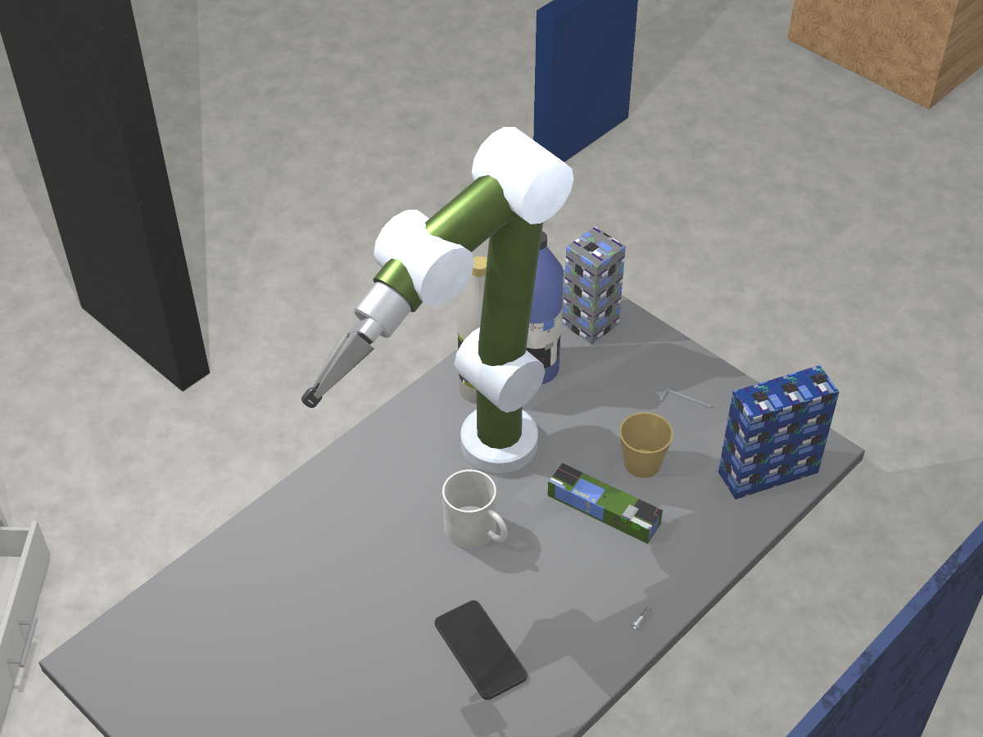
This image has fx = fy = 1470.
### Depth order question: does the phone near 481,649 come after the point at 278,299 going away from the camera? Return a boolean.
false

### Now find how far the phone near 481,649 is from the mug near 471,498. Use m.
0.27

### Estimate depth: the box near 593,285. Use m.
2.53

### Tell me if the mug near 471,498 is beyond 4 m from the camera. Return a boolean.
false

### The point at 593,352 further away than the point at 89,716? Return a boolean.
true

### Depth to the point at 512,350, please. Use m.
2.26

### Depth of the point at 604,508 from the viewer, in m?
2.34

